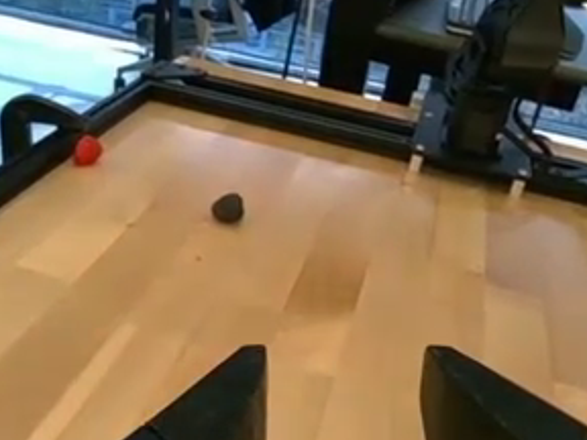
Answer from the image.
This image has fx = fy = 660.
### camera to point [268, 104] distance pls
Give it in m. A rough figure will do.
0.76 m

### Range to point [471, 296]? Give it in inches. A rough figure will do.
20 in

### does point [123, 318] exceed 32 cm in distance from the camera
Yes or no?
Yes

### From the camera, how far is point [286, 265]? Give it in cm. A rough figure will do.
51 cm

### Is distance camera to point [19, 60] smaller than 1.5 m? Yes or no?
No

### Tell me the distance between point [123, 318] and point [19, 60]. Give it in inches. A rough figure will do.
128 in

